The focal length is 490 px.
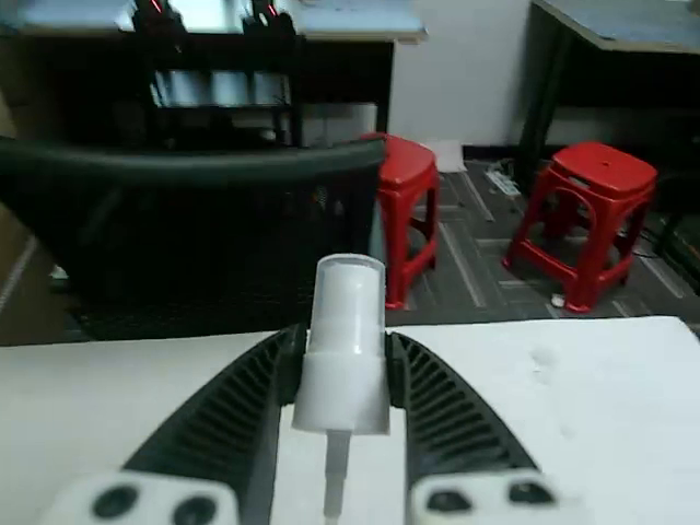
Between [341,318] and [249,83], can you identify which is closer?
[341,318]

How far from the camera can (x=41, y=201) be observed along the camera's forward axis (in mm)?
553

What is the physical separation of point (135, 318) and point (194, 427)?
0.704 m

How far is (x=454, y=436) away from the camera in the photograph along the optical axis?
0.094 metres

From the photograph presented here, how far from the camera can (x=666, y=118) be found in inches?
75.49

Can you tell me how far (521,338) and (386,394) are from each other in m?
0.456

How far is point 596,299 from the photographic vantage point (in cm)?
152.1

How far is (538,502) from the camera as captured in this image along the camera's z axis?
7.6cm

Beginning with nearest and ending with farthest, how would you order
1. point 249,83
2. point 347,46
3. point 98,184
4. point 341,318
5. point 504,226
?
point 341,318 < point 98,184 < point 249,83 < point 347,46 < point 504,226

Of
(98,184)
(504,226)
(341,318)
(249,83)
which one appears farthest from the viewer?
(504,226)

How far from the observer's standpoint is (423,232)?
164.2 cm

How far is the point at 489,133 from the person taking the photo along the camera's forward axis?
6.742 feet

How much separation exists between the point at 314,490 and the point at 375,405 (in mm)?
332

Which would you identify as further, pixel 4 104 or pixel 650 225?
pixel 650 225

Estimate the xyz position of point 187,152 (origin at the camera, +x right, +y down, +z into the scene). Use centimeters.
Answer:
(-16.2, -10.3, 46.3)

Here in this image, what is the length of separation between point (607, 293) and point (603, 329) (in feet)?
3.763

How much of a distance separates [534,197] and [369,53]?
2.249ft

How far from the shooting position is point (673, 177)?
175.9 cm

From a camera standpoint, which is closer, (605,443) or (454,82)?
(605,443)

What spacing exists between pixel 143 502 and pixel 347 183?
1.573ft

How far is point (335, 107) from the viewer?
1.767 metres

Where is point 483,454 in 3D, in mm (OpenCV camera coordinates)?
(22, 34, 89)

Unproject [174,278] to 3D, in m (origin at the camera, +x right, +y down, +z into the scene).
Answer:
(-0.254, 0.021, 0.672)
